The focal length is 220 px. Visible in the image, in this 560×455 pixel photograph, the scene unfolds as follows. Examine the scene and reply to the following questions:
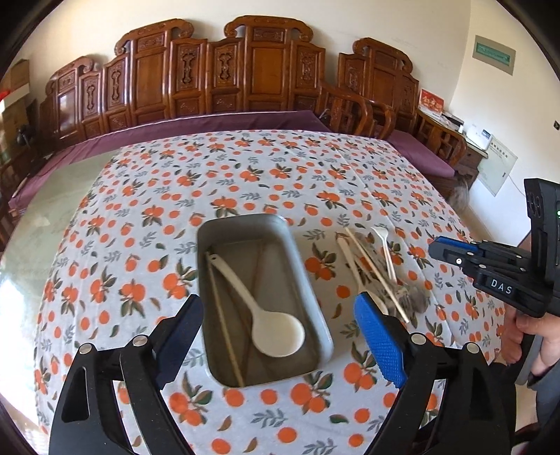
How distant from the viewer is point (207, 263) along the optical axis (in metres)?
0.292

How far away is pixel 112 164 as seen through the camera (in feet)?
1.524

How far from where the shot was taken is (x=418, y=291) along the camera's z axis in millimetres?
293

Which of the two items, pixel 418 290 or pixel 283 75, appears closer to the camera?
pixel 418 290

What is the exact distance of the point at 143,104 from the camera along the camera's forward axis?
91.8cm

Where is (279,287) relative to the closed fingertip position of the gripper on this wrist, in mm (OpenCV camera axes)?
(0, 32, 157)

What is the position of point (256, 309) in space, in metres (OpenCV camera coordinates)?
(-0.028, 0.085, 0.247)

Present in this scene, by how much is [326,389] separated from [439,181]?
4.220ft

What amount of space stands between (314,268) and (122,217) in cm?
36.9

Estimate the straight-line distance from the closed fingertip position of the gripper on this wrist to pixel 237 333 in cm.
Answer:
14.4

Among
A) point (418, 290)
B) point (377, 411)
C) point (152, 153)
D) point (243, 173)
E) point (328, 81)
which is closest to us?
point (377, 411)

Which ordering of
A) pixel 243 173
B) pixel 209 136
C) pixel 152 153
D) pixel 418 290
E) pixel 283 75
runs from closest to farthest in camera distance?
pixel 418 290 < pixel 243 173 < pixel 152 153 < pixel 209 136 < pixel 283 75

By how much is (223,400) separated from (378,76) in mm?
1727

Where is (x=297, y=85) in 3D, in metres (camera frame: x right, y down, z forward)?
(0.106, -0.917, 1.061)

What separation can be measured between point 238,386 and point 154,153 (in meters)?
0.593

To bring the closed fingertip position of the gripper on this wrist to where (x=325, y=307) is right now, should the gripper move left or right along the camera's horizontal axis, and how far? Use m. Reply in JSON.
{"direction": "right", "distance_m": 0.061}

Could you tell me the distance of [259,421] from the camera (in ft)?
0.562

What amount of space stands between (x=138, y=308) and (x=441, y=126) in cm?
174.3

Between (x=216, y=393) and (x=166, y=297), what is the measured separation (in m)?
0.142

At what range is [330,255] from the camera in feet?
1.089

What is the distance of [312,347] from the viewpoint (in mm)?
237

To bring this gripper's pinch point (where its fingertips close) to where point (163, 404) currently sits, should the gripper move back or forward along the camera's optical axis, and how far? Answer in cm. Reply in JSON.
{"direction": "back", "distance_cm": 8.5}

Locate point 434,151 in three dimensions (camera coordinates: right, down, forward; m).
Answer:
(1.072, -0.599, 1.120)

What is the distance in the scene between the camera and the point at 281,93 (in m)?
1.080

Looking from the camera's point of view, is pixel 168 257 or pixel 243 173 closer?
pixel 168 257

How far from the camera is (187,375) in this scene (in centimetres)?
19.5

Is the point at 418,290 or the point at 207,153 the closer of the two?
the point at 418,290
